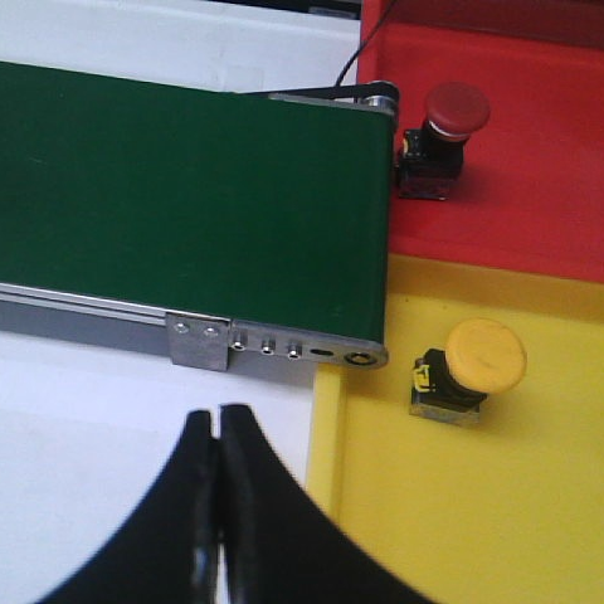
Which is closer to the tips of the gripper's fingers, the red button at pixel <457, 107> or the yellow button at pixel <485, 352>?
the yellow button

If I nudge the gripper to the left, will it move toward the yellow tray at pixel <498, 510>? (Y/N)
N

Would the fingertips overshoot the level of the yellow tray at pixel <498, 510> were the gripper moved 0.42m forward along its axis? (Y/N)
Y

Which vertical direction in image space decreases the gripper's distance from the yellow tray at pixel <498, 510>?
down

